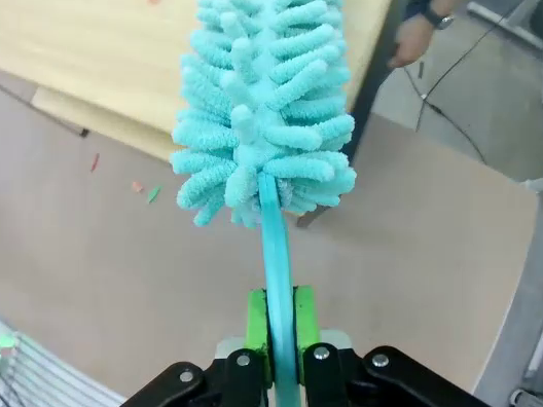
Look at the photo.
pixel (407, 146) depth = 53 cm.
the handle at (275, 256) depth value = 13 cm.
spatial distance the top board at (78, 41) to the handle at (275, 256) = 21 cm.
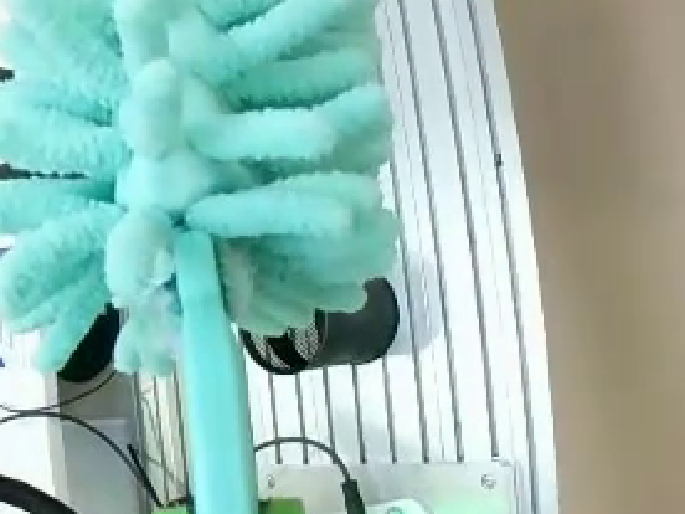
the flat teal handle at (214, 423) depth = 13 cm.
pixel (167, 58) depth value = 14 cm.
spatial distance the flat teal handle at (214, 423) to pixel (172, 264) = 3 cm.
